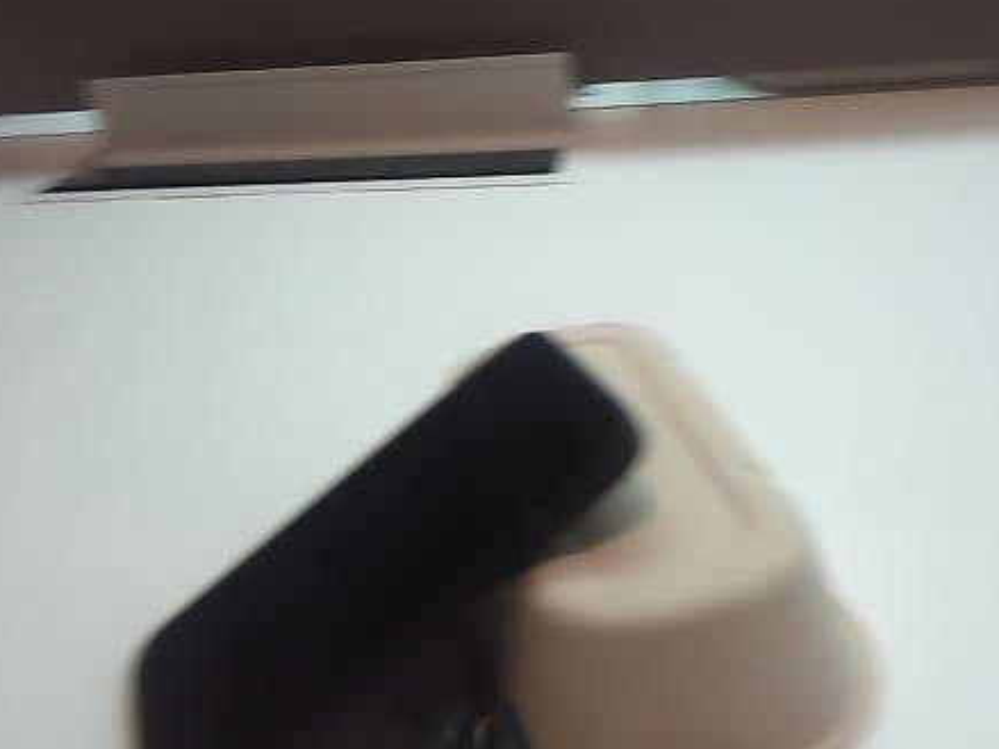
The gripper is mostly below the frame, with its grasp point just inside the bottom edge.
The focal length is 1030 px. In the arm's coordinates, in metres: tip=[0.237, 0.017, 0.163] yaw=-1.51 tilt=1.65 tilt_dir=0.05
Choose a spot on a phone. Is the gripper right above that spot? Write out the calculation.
Phone: pixel (374, 588)
Spot straight below the gripper: below the image
Offset right in the image ≈ -0.058 m
Offset up in the image ≈ 0.148 m
Image right, in the arm's axes = (cos(yaw), sin(yaw)) = (cos(-1.51), sin(-1.51)) = (0.061, -0.998)
Image up, in the arm's axes = (-sin(yaw), cos(yaw)) = (0.998, 0.061)
Move = offset right × image right + offset up × image up = -0.058 × (0.061, -0.998) + 0.148 × (0.998, 0.061) = (0.144, 0.067) m
New position = tip + move = (0.237, 0.017) + (0.144, 0.067) = (0.381, 0.084) m
Distance to move = √(0.144² + 0.067²) = 0.159 m
Lined up (within 0.02 m)? 0.159 ≥ 0.02, so no
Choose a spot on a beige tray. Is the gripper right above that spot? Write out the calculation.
Beige tray: pixel (692, 624)
Spot straight below the gripper: below the image
Offset right in the image ≈ 0.026 m
Offset up in the image ≈ 0.136 m
Image right, in the arm's axes = (cos(yaw), sin(yaw)) = (cos(-1.51), sin(-1.51)) = (0.061, -0.998)
Image up, in the arm's axes = (-sin(yaw), cos(yaw)) = (0.998, 0.061)
Move = offset right × image right + offset up × image up = 0.026 × (0.061, -0.998) + 0.136 × (0.998, 0.061) = (0.137, -0.018) m
New position = tip + move = (0.237, 0.017) + (0.137, -0.018) = (0.374, -0.001) m
Distance to move = √(0.137² + (-0.018)²) = 0.138 m
Lined up (within 0.02 m)? 0.138 ≥ 0.02, so no
